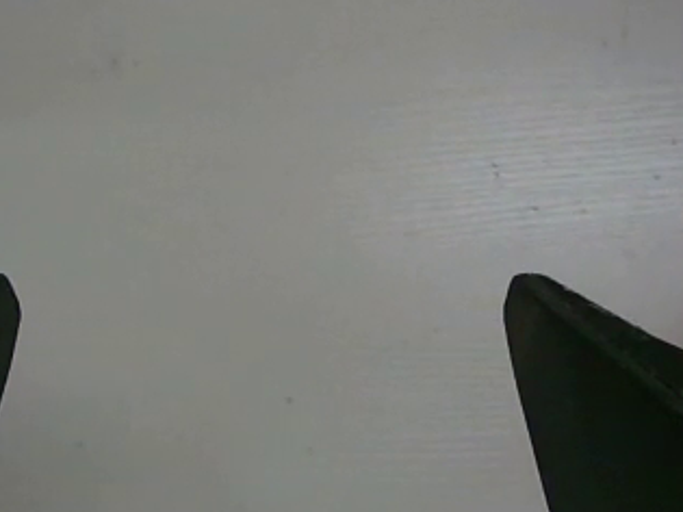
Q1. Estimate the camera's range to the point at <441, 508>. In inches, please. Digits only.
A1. 15.7

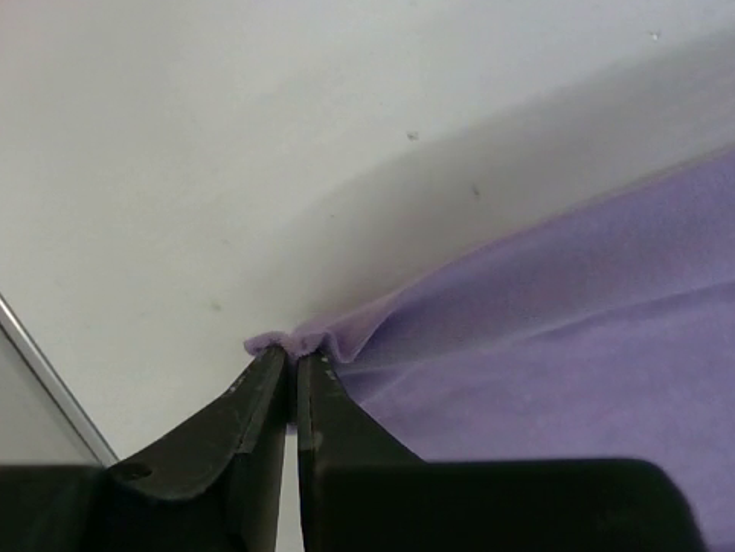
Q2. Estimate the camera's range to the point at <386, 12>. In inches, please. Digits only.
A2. 6.6

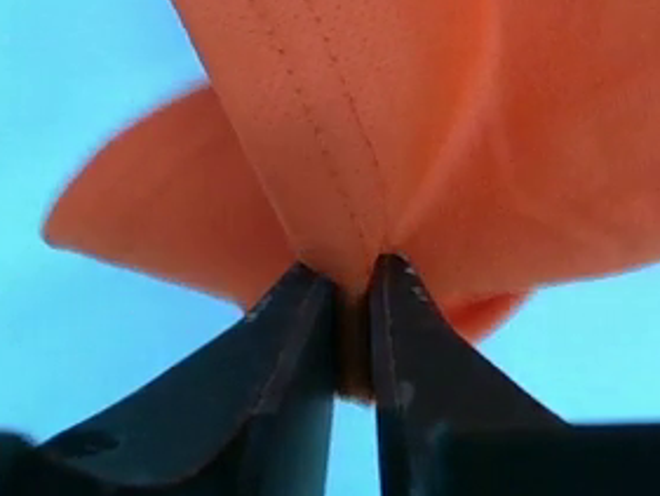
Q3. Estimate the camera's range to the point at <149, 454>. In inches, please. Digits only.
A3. 3.0

